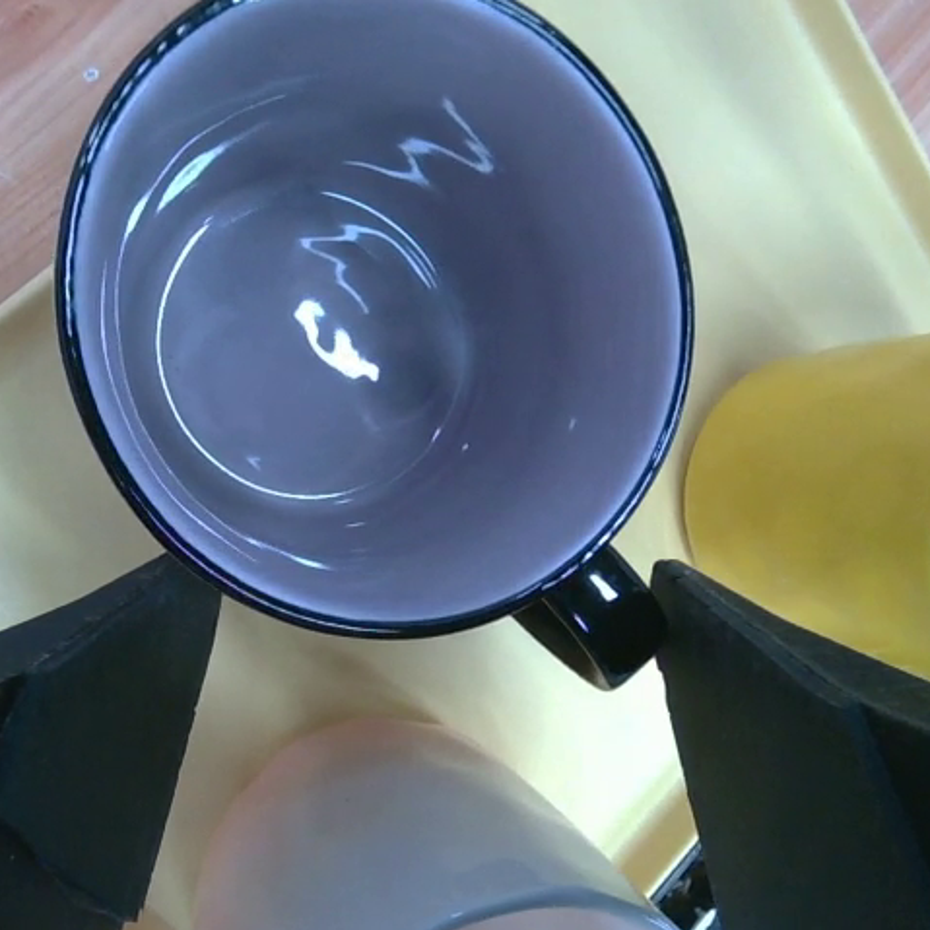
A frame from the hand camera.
Prompt: How much approach distance remains between the fingertips and the purple-grey cup at 365,292, in inches?
Response: 1.9 inches

Prompt: from the fingertips, is the pink cup at 385,835 under 1 inch away
Response: nope

Prompt: How far to the side of the end effector does the purple-grey cup at 365,292 lie, in inches?
Response: left 0.6 inches

Prompt: In which lateral direction, left or right, does the black handle sit relative to the gripper?
Response: right

